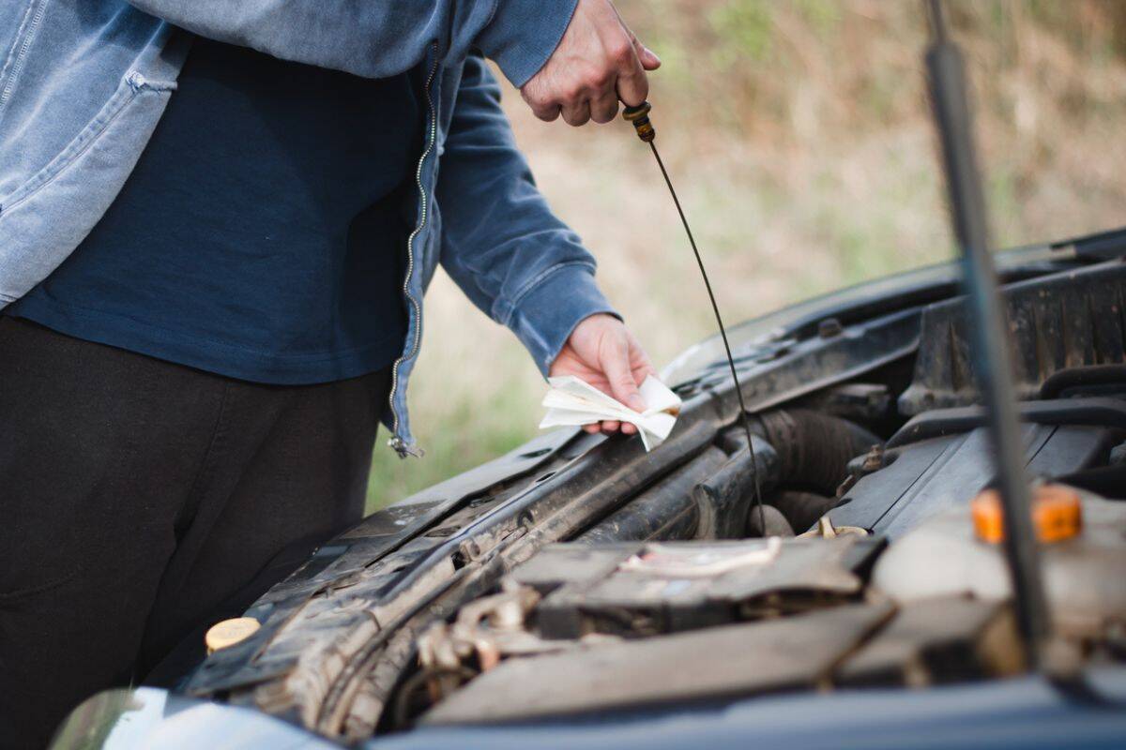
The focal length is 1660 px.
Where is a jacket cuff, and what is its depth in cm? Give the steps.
Location: (556, 310)
Endpoints: (524, 345), (593, 270)
Apparent size = √((593 − 524)² + (345 − 270)²) = 102 px
Actual size ≈ 8.1 cm
Depth = focal length × actual size ÷ apparent size = 1660 × 8.1 ÷ 102 = 131.8 cm
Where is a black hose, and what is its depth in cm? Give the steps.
Location: (814, 447)
Endpoints: (764, 430), (861, 455)
Apparent size = √((861 − 764)² + (455 − 430)²) = 100 px
Actual size ≈ 8.8 cm
Depth = focal length × actual size ÷ apparent size = 1660 × 8.8 ÷ 100 = 146.1 cm
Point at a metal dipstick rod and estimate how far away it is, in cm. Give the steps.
Location: (648, 139)
Endpoints: (642, 105), (764, 533)
Apparent size = √((764 − 642)² + (533 − 105)²) = 445 px
Actual size ≈ 32.0 cm
Depth = focal length × actual size ÷ apparent size = 1660 × 32.0 ÷ 445 = 119.4 cm
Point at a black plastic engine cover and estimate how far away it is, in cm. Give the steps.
Location: (959, 473)
Endpoints: (829, 514), (1115, 430)
Apparent size = √((1115 − 829)² + (514 − 430)²) = 298 px
Actual size ≈ 21.4 cm
Depth = focal length × actual size ÷ apparent size = 1660 × 21.4 ÷ 298 = 119.2 cm
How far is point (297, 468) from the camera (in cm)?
127.4
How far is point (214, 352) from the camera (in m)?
1.167
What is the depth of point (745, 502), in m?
1.305
